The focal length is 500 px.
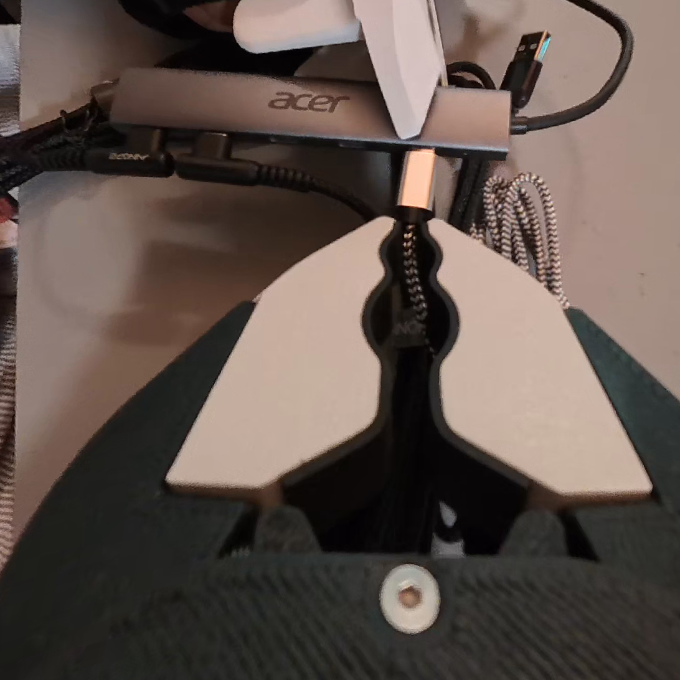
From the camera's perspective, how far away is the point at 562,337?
8.6 centimetres

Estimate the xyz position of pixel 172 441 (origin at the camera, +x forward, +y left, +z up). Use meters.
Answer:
(0.078, 0.022, -0.013)

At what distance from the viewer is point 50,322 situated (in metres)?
0.20

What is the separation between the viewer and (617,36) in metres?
0.20

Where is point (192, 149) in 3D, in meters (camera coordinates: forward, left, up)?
(0.149, 0.043, 0.058)

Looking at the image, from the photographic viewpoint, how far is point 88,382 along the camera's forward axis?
0.19 metres

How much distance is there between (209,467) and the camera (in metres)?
0.07

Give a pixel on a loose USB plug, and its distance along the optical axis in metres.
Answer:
(530, 55), 0.172 metres

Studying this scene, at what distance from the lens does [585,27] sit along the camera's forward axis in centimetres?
20.3

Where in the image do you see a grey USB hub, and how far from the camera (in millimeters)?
[313, 104], 140 millimeters

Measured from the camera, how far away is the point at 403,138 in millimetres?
134

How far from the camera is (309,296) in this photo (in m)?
0.10
